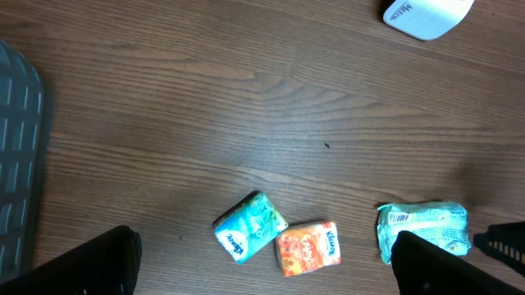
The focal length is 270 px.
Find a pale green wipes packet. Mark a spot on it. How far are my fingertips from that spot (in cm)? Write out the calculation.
Where the fingertips would meet: pixel (260, 242), depth ≈ 9.5 cm
Pale green wipes packet: pixel (435, 220), depth ≈ 34.1 cm
Forward = object depth - fingertip depth = 34.1 - 9.5 = 24.6 cm
Right of the fingertips ≈ 22.3 cm
Down from the fingertips ≈ 5.9 cm
Distance = √(forward² + right² + down²) = √(24.6² + 22.3² + 5.9²) = 33.7 cm
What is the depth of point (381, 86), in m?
0.373
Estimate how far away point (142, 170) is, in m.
0.315
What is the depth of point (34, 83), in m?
0.245
